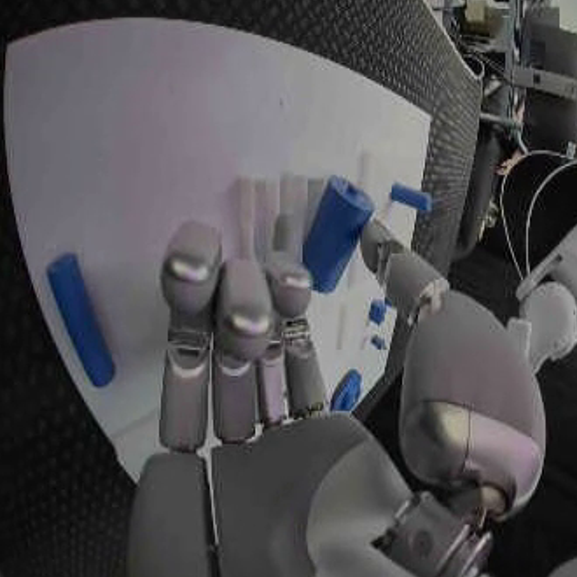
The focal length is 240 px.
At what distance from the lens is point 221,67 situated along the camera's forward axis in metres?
0.10

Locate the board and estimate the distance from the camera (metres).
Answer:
(144,123), 0.085 metres

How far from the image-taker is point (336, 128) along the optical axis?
0.500 ft

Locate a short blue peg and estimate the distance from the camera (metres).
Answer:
[336,231], 0.144 metres

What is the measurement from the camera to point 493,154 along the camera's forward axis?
34.30 inches

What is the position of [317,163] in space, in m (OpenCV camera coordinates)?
(0.019, -0.070, 0.153)

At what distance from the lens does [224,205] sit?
0.12 m

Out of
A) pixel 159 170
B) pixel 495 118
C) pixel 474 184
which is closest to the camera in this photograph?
pixel 159 170

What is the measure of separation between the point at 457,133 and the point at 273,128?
0.41m

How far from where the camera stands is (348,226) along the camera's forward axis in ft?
0.46

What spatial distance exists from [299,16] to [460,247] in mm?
1408

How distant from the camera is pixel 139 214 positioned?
0.10m

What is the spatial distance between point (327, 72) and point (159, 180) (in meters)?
0.12

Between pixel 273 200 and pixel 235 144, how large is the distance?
0.04 m

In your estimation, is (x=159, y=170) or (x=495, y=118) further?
(x=495, y=118)

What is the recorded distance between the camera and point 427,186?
298 mm

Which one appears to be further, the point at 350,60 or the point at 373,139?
the point at 373,139

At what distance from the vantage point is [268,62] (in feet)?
0.35

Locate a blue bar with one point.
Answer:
[79,319]

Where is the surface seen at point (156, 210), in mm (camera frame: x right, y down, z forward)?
(-65, -29, 103)
